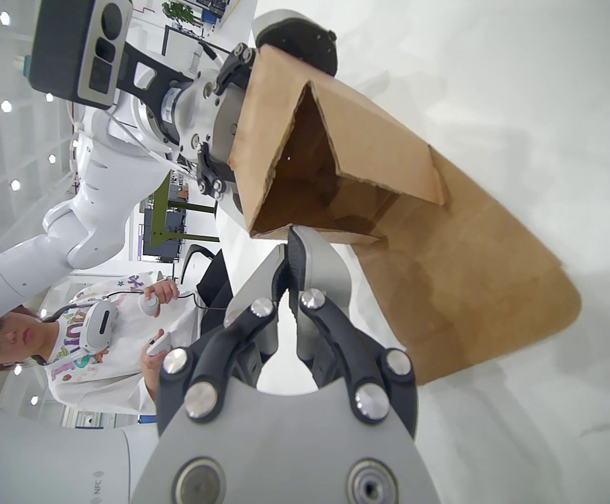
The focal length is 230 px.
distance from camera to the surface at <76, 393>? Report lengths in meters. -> From the lens, the surface at <76, 393> is about 0.600m away.
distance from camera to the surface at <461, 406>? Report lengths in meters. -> From the lens, the surface at <461, 406> is about 0.099m away.
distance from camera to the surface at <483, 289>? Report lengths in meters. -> From the lens, the surface at <483, 289> is about 0.097m away.
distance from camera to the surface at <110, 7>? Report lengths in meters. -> From the lens, the surface at <110, 7> is about 0.107m away.
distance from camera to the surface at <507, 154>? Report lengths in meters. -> From the lens, the surface at <507, 154> is about 0.093m away.
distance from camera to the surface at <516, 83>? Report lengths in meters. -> From the lens, the surface at <516, 83> is about 0.090m away.
